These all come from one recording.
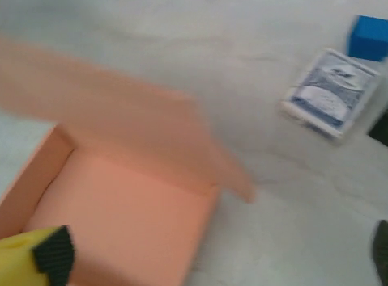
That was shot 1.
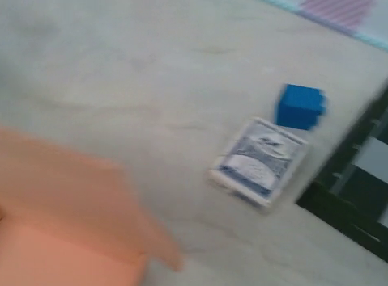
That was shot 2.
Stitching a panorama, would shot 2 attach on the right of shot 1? yes
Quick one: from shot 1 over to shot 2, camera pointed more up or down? up
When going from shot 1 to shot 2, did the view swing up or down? up
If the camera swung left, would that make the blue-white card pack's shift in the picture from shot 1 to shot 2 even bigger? no
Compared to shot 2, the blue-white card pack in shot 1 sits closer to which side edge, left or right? right
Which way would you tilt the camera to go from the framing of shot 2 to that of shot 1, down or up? down
